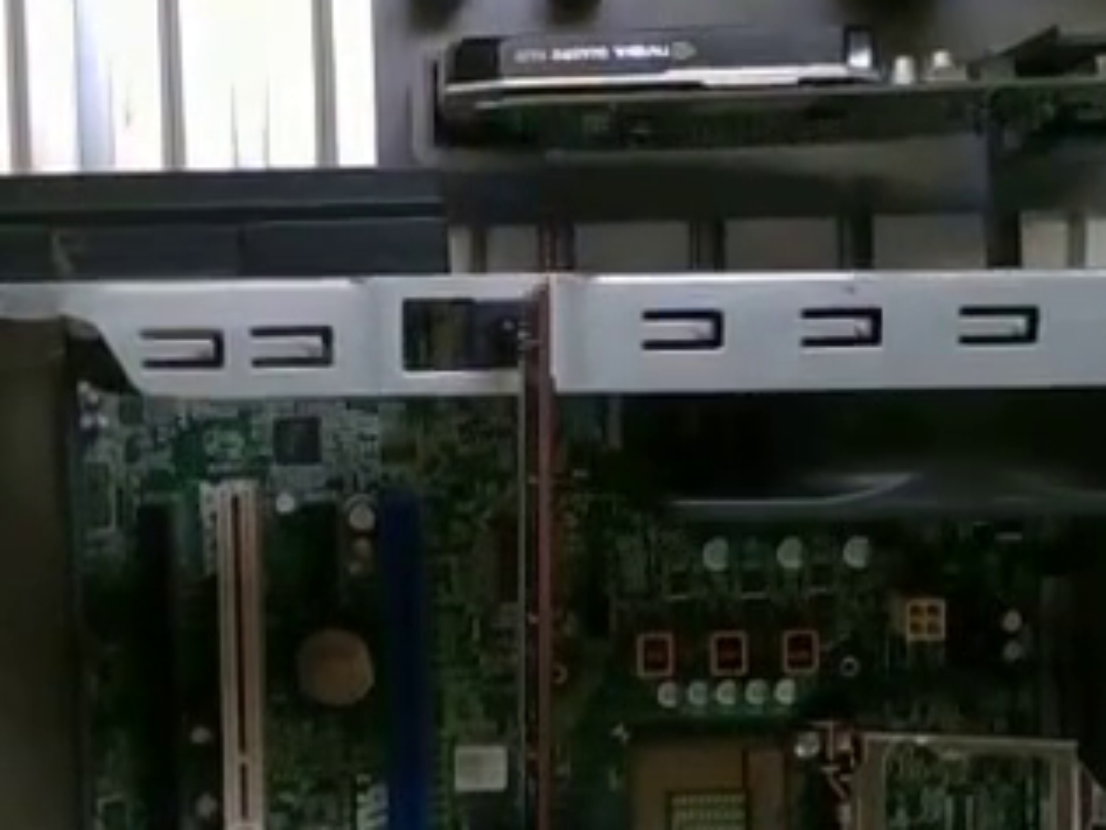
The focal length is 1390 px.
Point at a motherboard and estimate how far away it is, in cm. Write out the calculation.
Pixel: (803, 744)
Edges: (89, 684), (1065, 684)
Span in the image = 1065 − 89 = 976 px
True span ≈ 24.9 cm
Distance = focal length × true span / span in the image = 1390 × 24.9 / 976 = 35.5 cm
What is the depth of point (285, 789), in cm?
35.1
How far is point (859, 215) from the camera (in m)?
0.362
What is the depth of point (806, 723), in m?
0.350
